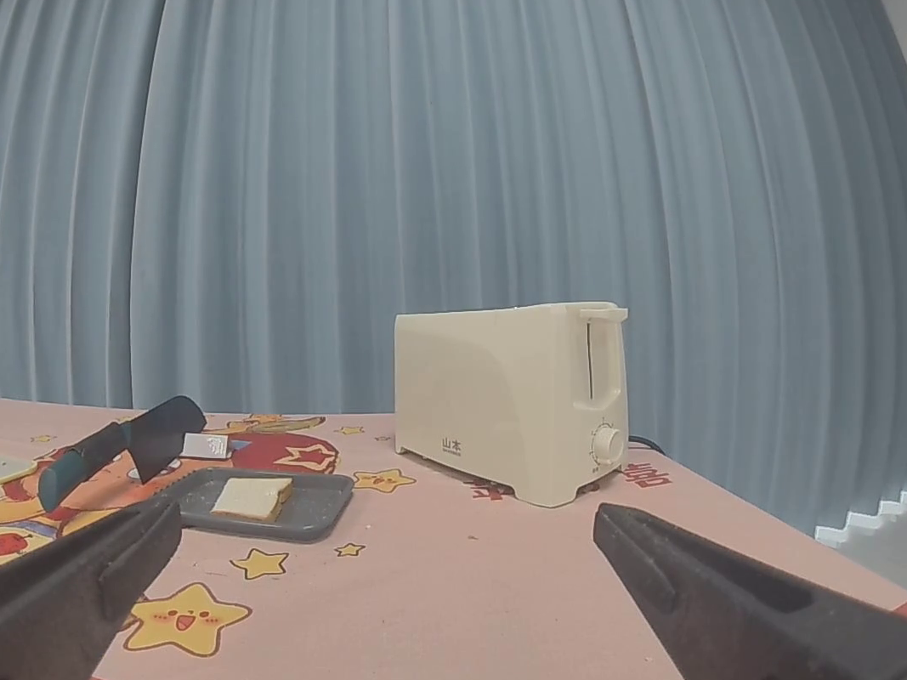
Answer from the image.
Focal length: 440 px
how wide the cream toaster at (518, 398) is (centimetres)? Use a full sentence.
The true width of the cream toaster at (518, 398) is 14.9 cm.
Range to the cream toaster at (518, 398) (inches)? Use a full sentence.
The cream toaster at (518, 398) is at a depth of 13.5 in.
